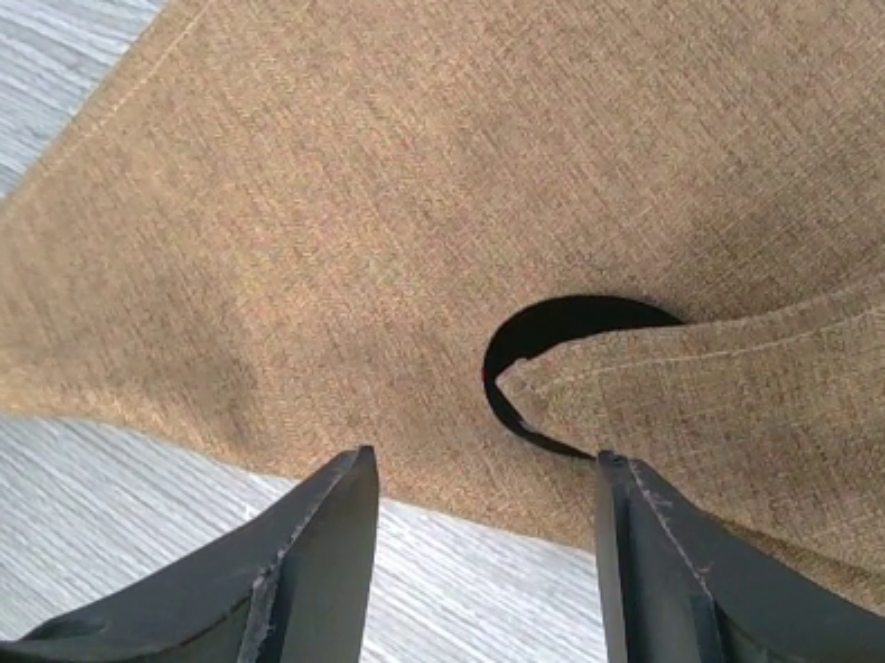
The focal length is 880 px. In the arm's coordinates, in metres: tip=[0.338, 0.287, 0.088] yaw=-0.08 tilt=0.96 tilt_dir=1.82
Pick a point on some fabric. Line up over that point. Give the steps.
Fabric: at (865, 106)
Where the gripper would land: (581, 459)
Error right in the image ~ 0.058 m
Error up in the image ~ 0.076 m
Image right, in the arm's axes = (cos(yaw), sin(yaw)) = (cos(-0.08), sin(-0.08)) = (0.997, -0.080)
Image up, in the arm's axes = (-sin(yaw), cos(yaw)) = (0.080, 0.997)
Move = error right * image right + error up * image up = 0.058 * (0.997, -0.080) + 0.076 * (0.080, 0.997) = (0.064, 0.071) m
New position = tip + move = (0.338, 0.287) + (0.064, 0.071) = (0.402, 0.358) m
Distance to move = sqrt(0.064**2 + 0.071**2) = 0.096 m
Lined up before moving (within 0.02 m)? 0.096 >= 0.02, so no
